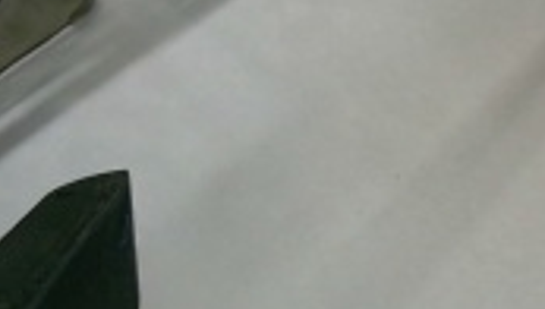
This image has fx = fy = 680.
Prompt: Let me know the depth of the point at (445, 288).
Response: 20.6 cm

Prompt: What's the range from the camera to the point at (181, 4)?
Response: 23.8 cm

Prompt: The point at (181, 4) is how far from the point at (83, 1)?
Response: 3.3 cm

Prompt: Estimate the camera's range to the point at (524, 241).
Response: 21.6 cm

